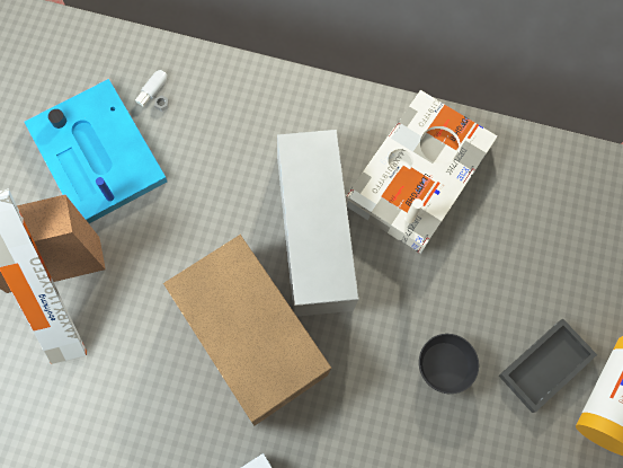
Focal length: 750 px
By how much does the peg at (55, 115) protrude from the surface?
1.6 centimetres
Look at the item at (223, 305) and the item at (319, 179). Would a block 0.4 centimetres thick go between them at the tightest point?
Yes
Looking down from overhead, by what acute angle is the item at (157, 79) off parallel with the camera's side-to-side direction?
58°
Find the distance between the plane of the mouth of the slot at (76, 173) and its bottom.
0.3 centimetres
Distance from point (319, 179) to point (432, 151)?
15.3 centimetres
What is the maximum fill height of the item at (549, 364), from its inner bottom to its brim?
0.8 centimetres
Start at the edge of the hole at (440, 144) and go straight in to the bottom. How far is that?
0.7 centimetres
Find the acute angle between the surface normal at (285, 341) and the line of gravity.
0°
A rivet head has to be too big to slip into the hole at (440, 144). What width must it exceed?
4.8 centimetres
